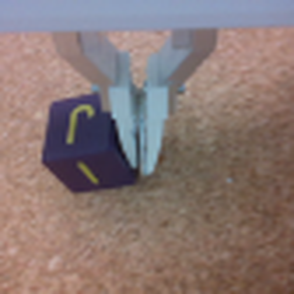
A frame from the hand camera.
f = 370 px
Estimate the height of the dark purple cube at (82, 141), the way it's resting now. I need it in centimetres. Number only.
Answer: 4.2
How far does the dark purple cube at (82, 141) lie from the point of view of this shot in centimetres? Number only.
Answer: 15.7
